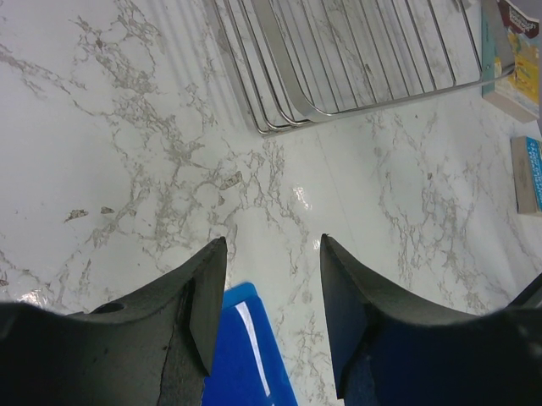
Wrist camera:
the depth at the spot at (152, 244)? around 0.264 m
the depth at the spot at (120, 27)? around 0.273 m
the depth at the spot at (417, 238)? around 0.415 m
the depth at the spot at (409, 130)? around 0.434 m
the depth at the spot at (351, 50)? around 0.401 m
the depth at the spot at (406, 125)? around 0.432 m
